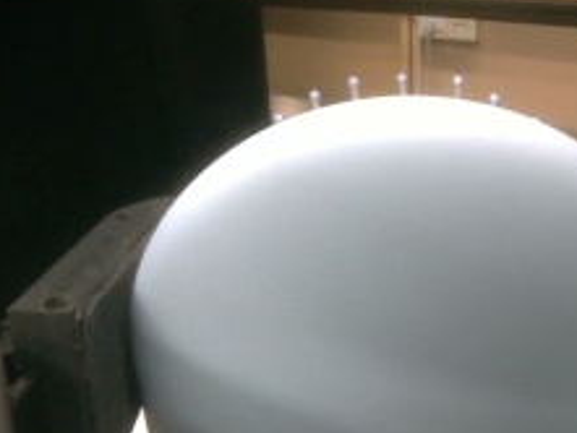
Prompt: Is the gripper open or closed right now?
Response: Can't tell from this view

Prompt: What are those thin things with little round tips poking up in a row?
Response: They look like ball-tipped pins, similar to the bristles of a hairbrush.

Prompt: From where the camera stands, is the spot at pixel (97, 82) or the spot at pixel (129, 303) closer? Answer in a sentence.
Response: That's the spot at pixel (129, 303).

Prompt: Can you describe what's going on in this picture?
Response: A smooth, rounded, pale blue-grey object fills much of the view, with a row of small ball-tipped pins showing above its top edge. A dark, blocky part sits against its left side. Behind it are a very dark area on the left and a tan, cabinet-like surface on the right.

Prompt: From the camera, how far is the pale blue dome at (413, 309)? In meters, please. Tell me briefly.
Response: 0.067 m from the camera.

